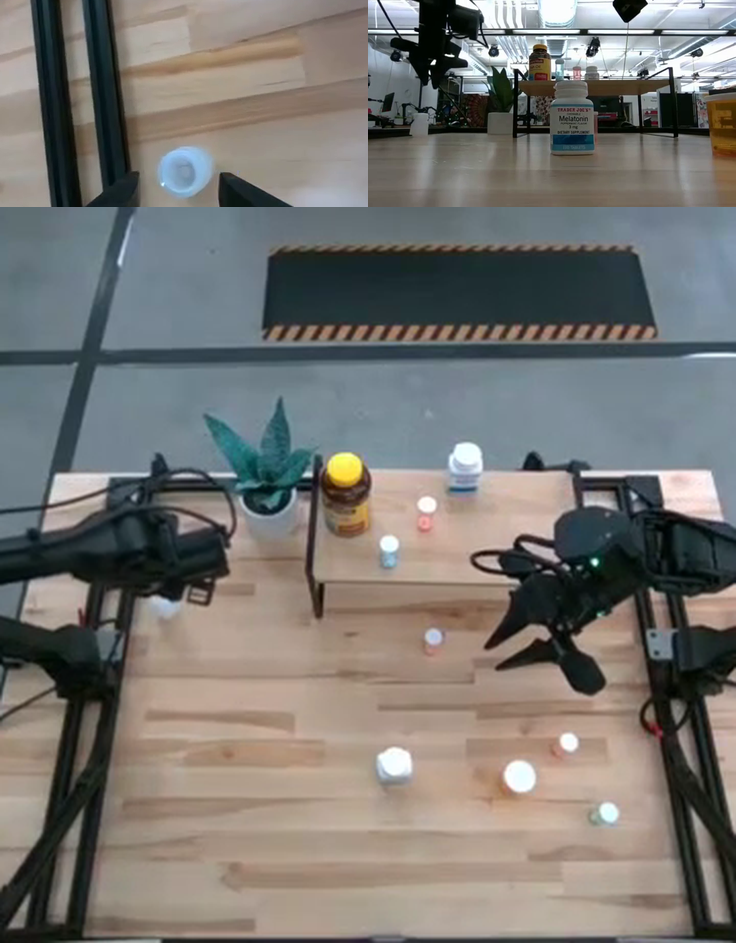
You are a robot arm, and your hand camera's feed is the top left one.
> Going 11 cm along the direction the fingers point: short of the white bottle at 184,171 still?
Nope
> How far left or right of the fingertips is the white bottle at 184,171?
Close to 1.0 cm right.
